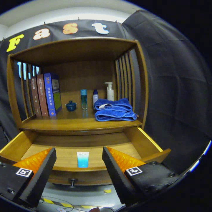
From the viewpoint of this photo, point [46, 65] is 521mm away.
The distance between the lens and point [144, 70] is 325mm.
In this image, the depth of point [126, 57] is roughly 446mm.
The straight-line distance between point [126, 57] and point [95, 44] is 188mm.
